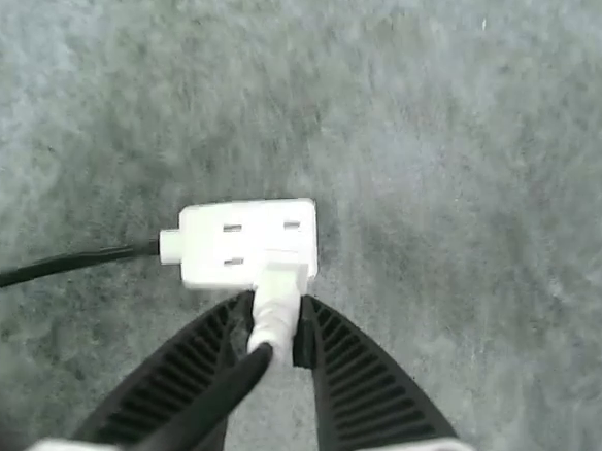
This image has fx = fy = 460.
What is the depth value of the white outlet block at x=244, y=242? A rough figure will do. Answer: It's about 6 in away.
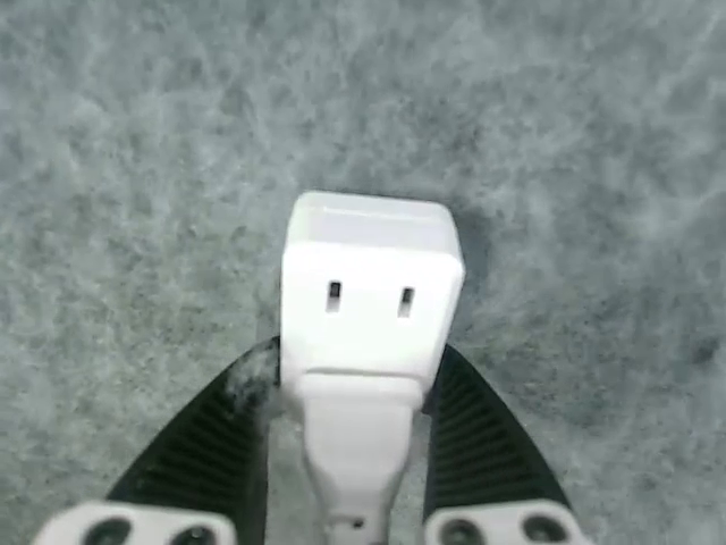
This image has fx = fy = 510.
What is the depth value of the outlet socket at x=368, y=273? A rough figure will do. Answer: It's about 3 in away.
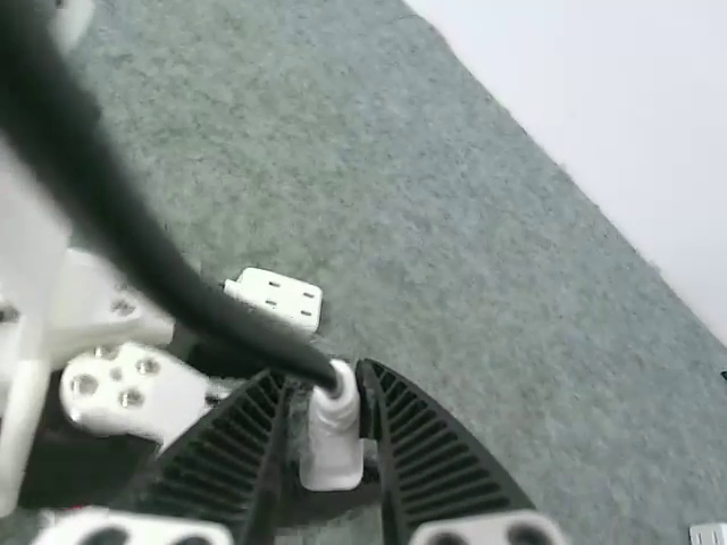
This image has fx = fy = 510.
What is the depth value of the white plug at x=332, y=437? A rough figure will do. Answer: It's about 5 in away.
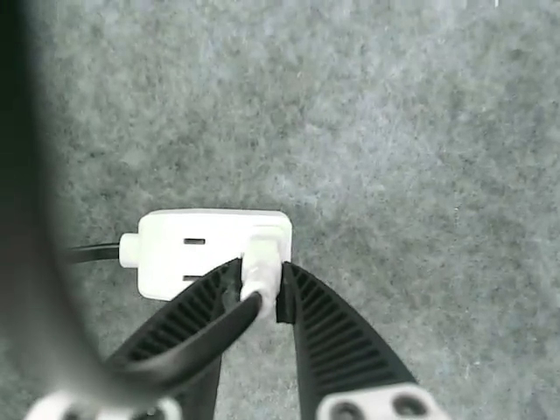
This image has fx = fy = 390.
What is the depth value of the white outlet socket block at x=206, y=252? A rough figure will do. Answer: It's about 5 in away.
